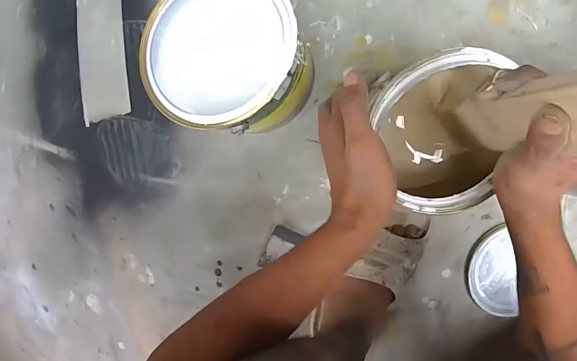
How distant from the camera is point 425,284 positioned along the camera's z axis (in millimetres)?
583

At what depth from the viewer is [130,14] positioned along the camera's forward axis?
607 mm

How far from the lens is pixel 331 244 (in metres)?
0.329

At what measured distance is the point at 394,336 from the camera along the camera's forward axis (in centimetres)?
60.4

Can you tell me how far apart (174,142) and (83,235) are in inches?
9.72

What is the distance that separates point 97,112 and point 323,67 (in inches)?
14.80

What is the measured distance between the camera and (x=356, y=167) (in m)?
0.324

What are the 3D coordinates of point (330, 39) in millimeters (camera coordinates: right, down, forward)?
(53, -200, 565)

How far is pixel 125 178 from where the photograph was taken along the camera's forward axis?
2.080 ft

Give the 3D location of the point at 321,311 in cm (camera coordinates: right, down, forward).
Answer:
(4.1, 18.6, 56.9)

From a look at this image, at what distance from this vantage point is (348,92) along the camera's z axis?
0.325m

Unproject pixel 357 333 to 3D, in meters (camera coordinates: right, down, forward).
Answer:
(0.078, 0.189, 0.483)

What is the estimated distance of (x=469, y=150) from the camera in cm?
41.6

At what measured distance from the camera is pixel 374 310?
0.518m

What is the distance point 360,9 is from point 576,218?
468 millimetres
